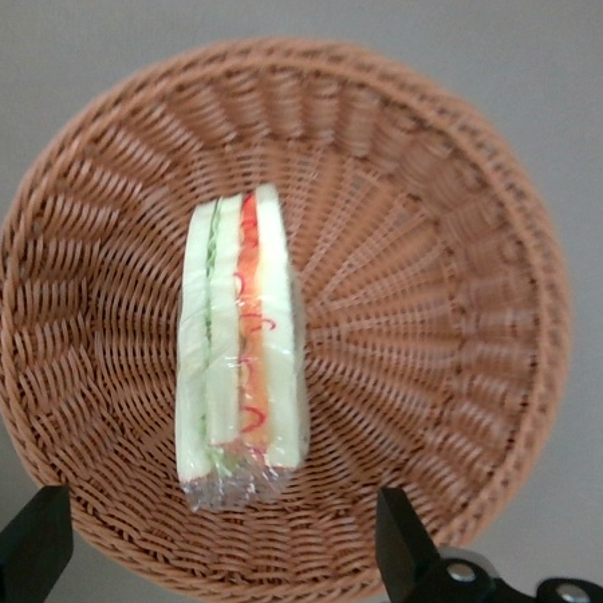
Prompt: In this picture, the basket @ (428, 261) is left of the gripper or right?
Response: right

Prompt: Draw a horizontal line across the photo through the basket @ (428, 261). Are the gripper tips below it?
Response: yes

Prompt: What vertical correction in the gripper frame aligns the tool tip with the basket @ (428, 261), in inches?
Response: up 2.7

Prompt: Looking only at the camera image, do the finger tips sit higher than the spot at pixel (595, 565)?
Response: yes

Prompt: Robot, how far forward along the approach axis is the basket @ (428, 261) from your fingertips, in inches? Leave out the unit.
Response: 5.6

